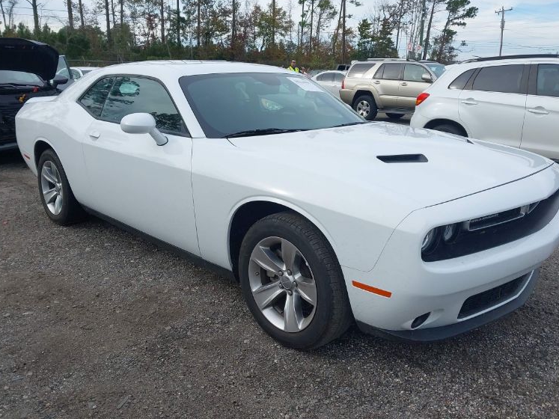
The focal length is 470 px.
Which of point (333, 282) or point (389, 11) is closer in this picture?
point (333, 282)

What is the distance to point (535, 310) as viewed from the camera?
3.03m

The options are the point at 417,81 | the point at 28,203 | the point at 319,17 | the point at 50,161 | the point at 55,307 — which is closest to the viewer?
the point at 55,307

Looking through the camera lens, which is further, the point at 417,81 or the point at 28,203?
the point at 417,81

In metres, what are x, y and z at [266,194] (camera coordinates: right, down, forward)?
(-0.07, -0.08, 2.46)

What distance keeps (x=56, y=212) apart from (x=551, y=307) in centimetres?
431

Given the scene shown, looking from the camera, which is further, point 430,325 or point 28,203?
point 28,203

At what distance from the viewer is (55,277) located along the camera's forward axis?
3594 millimetres

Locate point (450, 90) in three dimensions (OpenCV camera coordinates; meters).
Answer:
(2.50, -1.75, 6.77)

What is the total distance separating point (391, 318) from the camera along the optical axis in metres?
2.15

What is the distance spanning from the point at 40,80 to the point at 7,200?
3.55 m

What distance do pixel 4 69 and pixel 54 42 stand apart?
34618mm

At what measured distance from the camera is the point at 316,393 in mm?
2298

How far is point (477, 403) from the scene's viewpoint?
87.2 inches

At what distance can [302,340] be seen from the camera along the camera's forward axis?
97.8 inches

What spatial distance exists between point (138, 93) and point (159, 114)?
427 millimetres

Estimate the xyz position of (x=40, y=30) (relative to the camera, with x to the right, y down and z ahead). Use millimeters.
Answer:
(-20905, -15655, 40556)

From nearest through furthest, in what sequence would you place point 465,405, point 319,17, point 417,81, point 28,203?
point 465,405
point 28,203
point 417,81
point 319,17

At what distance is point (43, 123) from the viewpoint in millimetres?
4444

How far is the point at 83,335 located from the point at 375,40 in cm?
4694

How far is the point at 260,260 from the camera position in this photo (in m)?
2.62

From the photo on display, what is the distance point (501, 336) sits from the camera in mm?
2748

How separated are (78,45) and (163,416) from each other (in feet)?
140
